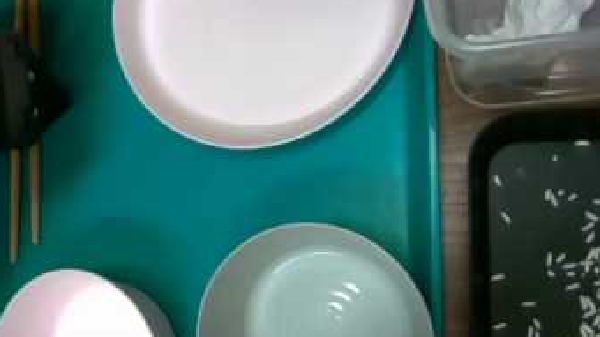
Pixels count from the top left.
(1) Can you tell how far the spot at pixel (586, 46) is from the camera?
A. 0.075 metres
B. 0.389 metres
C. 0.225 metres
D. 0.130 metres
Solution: C
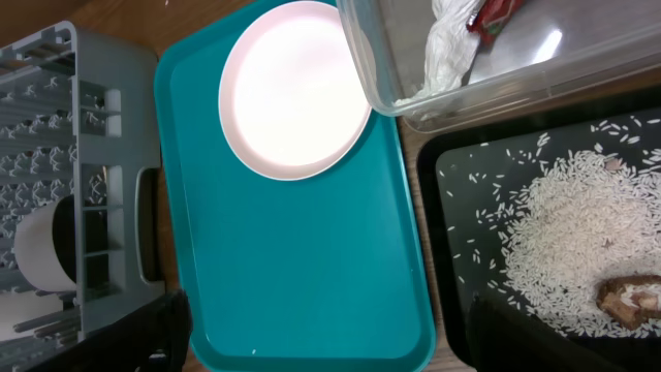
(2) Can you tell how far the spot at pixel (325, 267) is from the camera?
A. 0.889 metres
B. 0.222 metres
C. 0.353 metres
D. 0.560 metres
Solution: C
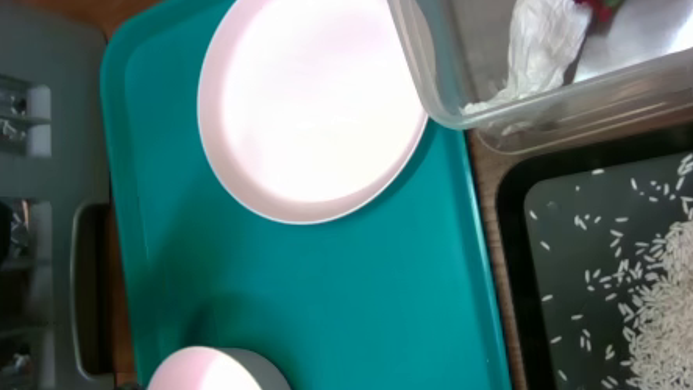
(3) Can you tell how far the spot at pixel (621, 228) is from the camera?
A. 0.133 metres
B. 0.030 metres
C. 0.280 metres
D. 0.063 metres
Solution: C
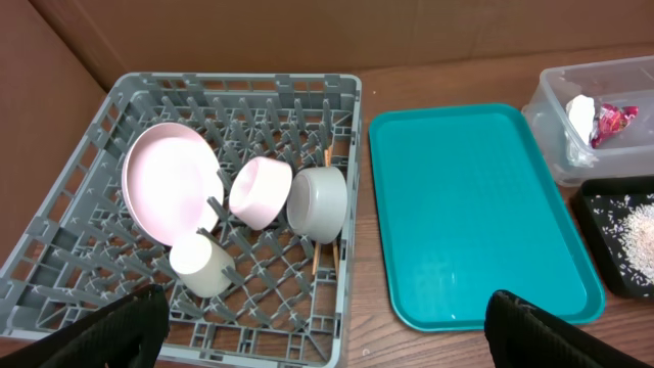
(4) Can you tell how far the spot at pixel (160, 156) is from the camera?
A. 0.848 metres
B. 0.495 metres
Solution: B
